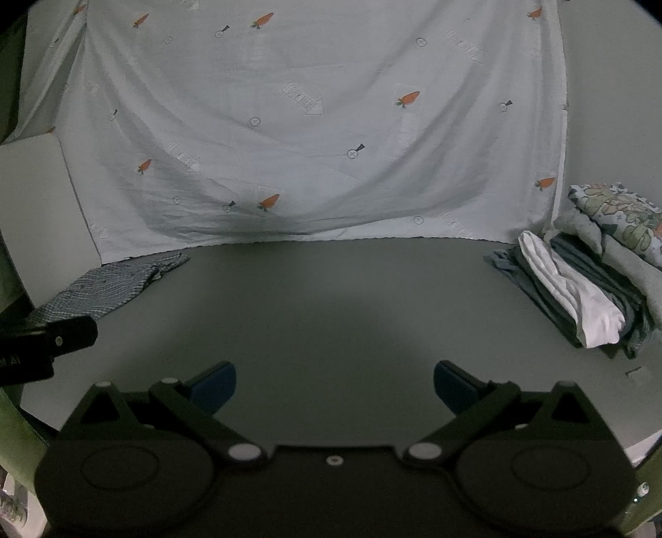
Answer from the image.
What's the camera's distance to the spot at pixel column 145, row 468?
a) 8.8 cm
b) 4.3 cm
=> b
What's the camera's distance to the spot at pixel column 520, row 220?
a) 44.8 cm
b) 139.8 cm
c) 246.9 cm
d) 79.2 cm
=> d
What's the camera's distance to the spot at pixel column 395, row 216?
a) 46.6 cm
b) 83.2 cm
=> b
